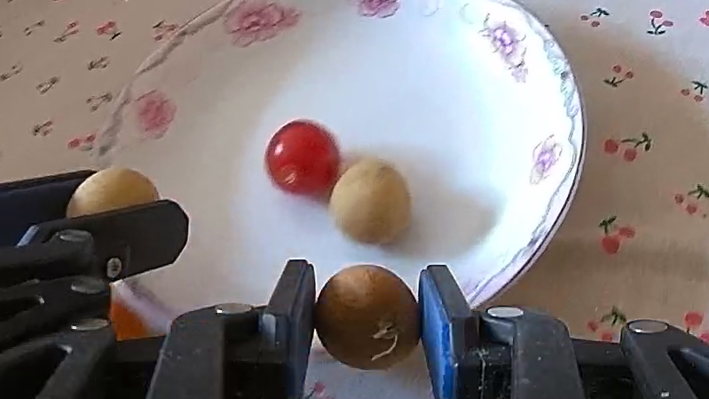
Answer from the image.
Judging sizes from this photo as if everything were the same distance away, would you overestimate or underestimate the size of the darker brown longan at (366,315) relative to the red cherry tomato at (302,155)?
Overestimate.
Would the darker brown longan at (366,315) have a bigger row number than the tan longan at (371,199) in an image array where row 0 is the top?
Yes.
